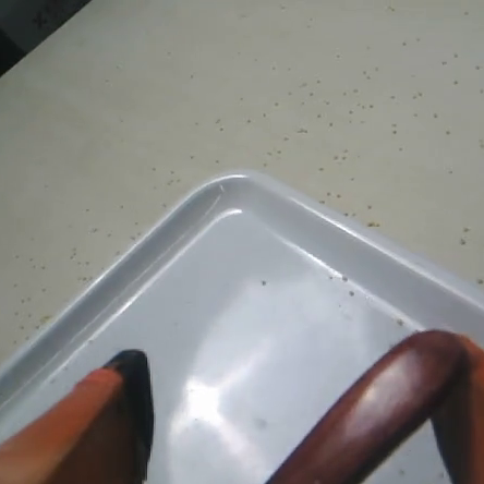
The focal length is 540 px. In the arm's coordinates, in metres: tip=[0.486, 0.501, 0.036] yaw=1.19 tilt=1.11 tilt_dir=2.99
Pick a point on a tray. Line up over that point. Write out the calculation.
Tray: at (258, 299)
Spot straight below the gripper: (355, 456)
Gap right in the picture ≈ -0.033 m
Gap up in the picture ≈ 0.063 m
Picture right, in the arm's axes = (cos(yaw), sin(yaw)) = (cos(1.19), sin(1.19)) = (0.372, 0.928)
Picture up, in the arm's axes = (-sin(yaw), cos(yaw)) = (-0.928, 0.372)
Move = gap right × picture right + gap up × picture up = -0.033 × (0.372, 0.928) + 0.063 × (-0.928, 0.372) = (-0.071, -0.007) m
Goal = tip + move = (0.486, 0.501) + (-0.071, -0.007) = (0.415, 0.494) m
Distance to move = √((-0.071)² + (-0.007)²) = 0.071 m
Already lined up (within 0.02 m)? 0.071 ≥ 0.02, so no
